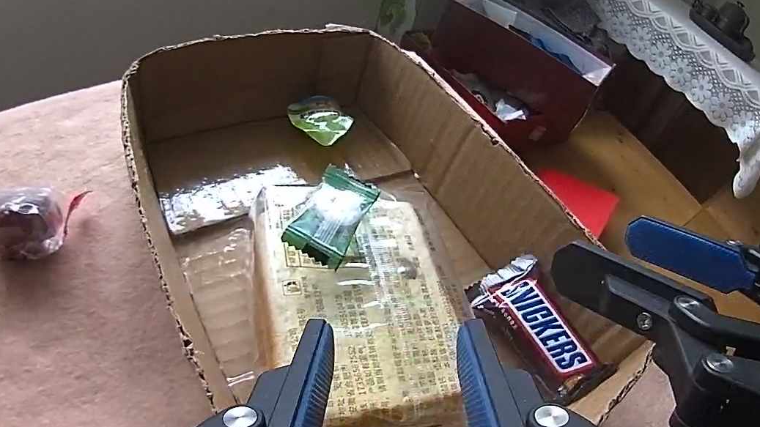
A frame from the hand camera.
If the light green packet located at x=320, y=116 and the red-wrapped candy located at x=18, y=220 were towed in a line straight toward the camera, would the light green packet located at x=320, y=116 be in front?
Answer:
No
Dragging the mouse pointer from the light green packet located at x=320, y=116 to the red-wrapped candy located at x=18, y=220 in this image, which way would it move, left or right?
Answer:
Left
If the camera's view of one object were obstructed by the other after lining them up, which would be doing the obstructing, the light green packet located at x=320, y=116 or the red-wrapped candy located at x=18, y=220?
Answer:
The red-wrapped candy
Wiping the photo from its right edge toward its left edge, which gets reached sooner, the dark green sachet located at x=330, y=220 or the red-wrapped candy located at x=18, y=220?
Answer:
The dark green sachet
